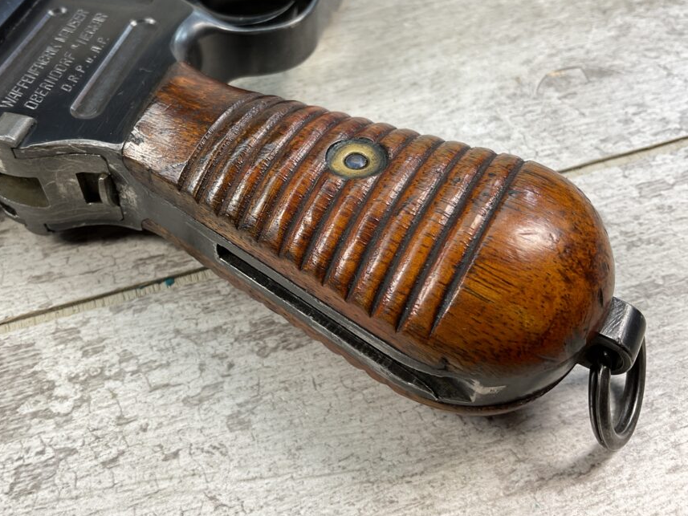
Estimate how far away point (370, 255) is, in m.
0.114
